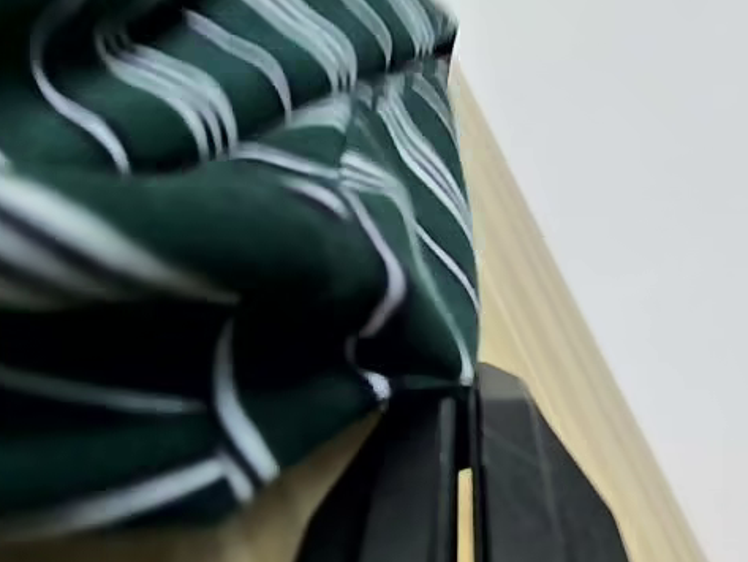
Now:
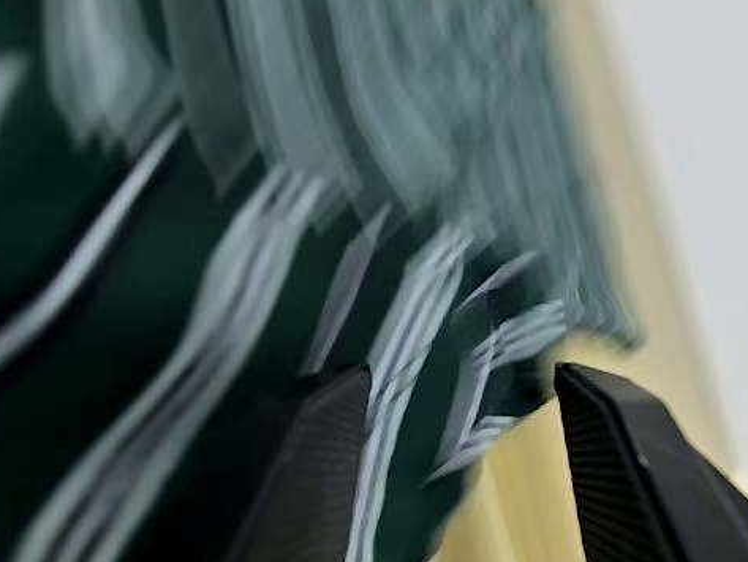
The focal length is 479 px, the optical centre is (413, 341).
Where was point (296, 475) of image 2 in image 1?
on the gripper
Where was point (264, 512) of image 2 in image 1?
on the gripper
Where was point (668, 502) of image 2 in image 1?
on the gripper
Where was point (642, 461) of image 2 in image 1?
on the gripper
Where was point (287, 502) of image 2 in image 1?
on the gripper
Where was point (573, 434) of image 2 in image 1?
on the gripper
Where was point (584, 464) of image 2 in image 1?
on the gripper
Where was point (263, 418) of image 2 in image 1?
on the gripper
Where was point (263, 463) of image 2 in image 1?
on the gripper
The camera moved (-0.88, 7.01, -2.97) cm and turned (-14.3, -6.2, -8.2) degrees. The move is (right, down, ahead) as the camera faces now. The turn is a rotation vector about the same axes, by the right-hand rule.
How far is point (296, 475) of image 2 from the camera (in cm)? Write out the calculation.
Match in image 1: it moves with the camera, so can't triangulate
Depth by eye ≈ 6.5 cm
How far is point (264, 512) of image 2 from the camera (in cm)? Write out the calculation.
Match in image 1: it moves with the camera, so can't triangulate
Depth by eye ≈ 6.0 cm
